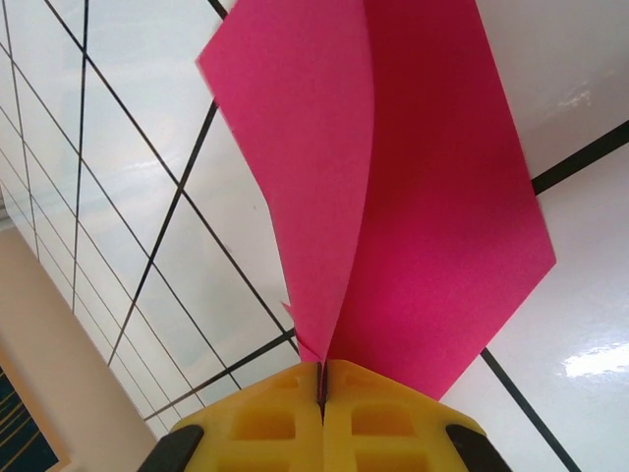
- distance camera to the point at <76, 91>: 25 centimetres
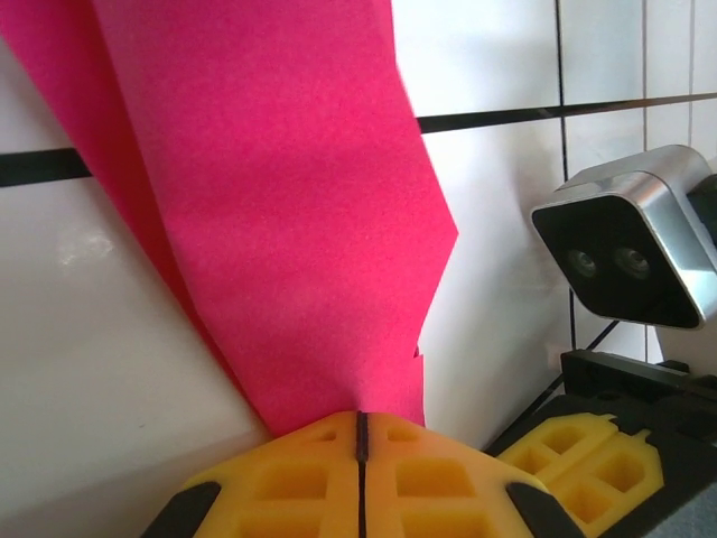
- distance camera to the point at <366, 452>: 7 centimetres
